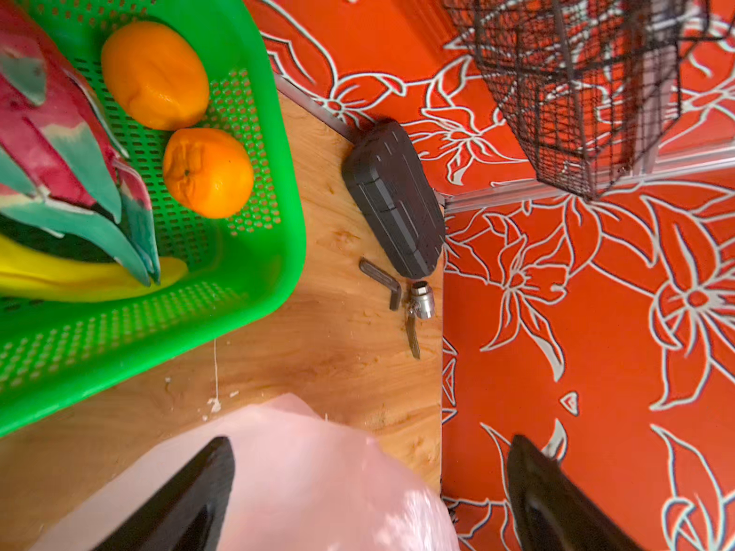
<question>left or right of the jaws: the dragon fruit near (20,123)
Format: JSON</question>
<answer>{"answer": "left"}</answer>
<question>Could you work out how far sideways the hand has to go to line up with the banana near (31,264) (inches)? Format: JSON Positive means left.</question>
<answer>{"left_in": 8.5}</answer>
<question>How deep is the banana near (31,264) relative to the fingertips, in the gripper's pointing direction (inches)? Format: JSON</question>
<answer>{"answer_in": 5.0}</answer>
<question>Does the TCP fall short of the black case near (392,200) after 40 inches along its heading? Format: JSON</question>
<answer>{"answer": false}</answer>
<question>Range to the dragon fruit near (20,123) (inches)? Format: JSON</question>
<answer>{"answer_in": 6.6}</answer>
